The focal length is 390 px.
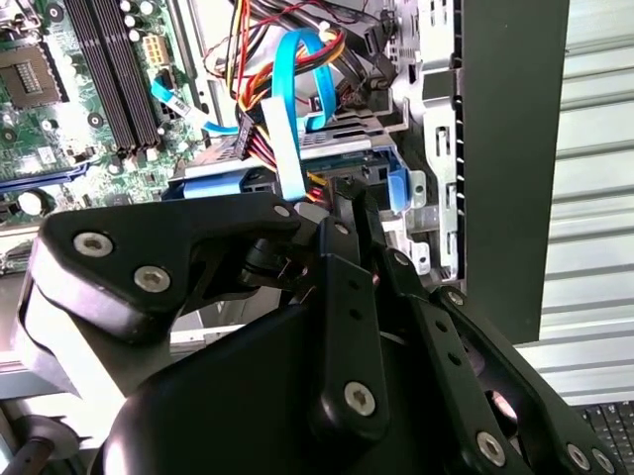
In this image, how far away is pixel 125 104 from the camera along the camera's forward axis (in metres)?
0.291

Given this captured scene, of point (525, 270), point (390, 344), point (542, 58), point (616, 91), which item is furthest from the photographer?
point (616, 91)

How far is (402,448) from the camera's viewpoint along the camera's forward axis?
69mm

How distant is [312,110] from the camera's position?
286 millimetres

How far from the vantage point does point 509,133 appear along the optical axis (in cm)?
14.7

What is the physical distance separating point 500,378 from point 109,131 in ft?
1.040

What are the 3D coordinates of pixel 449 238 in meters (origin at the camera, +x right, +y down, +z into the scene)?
(0.059, 0.001, 0.172)

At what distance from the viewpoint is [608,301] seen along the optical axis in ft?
1.259

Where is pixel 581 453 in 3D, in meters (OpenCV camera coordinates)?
(0.055, 0.045, 0.079)

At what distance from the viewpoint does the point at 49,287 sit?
6.7 cm

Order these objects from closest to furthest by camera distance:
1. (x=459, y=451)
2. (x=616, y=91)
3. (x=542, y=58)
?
1. (x=459, y=451)
2. (x=542, y=58)
3. (x=616, y=91)

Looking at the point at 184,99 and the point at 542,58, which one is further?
the point at 184,99

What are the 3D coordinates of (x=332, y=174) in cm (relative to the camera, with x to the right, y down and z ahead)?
(0.8, -2.8, 18.0)

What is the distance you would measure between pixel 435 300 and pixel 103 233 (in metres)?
0.091

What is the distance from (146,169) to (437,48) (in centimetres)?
25.5

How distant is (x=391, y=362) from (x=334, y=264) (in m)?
0.027

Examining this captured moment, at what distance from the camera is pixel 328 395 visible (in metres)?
0.062

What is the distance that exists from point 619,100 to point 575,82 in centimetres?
4.0

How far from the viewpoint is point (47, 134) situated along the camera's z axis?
0.308 meters

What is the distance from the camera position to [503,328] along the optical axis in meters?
0.185

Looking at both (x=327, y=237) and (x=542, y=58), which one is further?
(x=542, y=58)

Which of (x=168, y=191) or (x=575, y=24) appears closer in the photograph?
(x=168, y=191)

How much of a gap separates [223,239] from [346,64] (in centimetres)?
17.8
